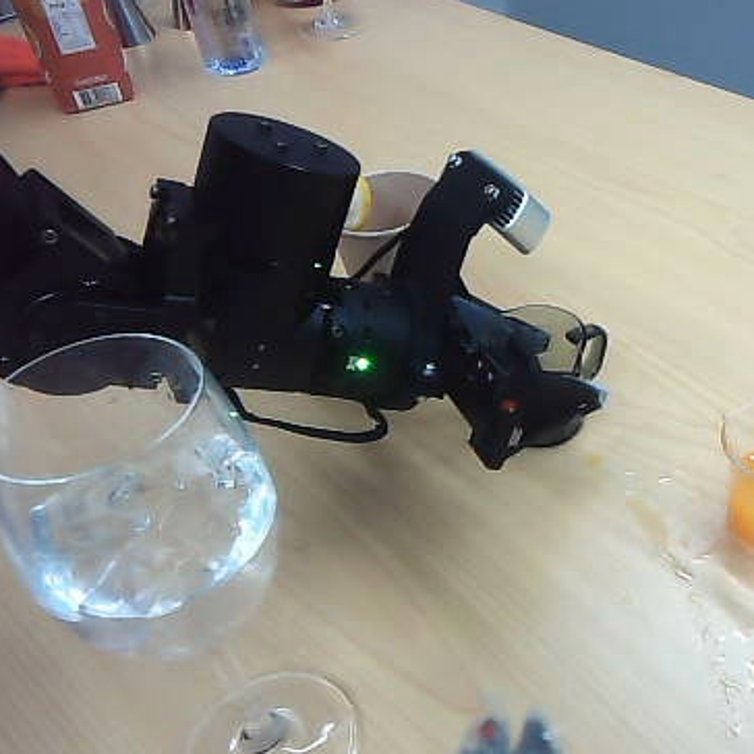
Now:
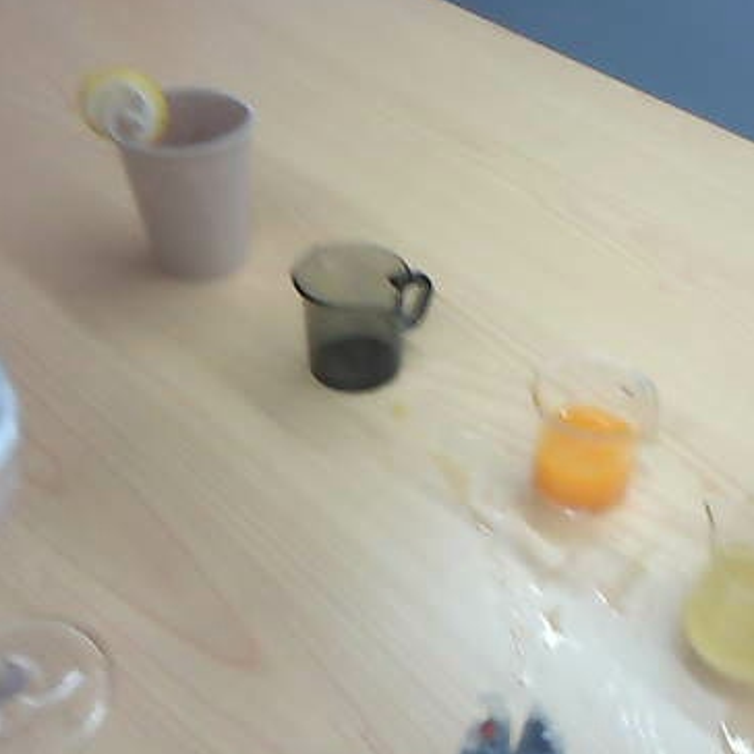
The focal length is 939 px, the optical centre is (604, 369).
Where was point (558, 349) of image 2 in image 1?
[743, 390]
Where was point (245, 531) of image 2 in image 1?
[464, 584]
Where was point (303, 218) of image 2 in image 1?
[493, 279]
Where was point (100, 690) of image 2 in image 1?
[352, 738]
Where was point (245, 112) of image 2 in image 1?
hidden
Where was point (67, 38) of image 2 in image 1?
hidden
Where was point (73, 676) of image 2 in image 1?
[329, 725]
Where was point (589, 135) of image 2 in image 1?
out of view
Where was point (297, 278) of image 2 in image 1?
hidden
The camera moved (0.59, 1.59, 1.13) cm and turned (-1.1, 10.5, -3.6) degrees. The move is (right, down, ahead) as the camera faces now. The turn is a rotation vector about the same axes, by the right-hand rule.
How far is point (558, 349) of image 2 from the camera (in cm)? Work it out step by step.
Match in image 1: (743, 390)
Lens distortion: small
Without the rotation = (743, 390) rotated by (1.1, -10.5, 3.6) degrees = (569, 375)
Disparity in y = 375 - 349 = 26 px
Pixels from centre = 375 - 369 = 6 px
Depth = (focal length * move down - pixels from centre * move ahead) / disparity = (939 * 1.59 - 6 * 1.13) / 26 = (1493.01 - 6.78) / 26 = 1486.23 / 26 = 57.2 cm
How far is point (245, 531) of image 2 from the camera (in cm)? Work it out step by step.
Match in image 1: (464, 584)
Lens distortion: small
Without the rotation = (464, 584) rotated by (1.1, -10.5, 3.6) degrees = (269, 560)
Disparity in y = 560 - 531 = 29 px
Pixels from centre = 560 - 369 = 191 px
Depth = (focal length * move down - pixels from centre * move ahead) / disparity = (939 * 1.59 - 191 * 1.13) / 29 = (1493.01 - 215.83) / 29 = 1277.18 / 29 = 44.0 cm
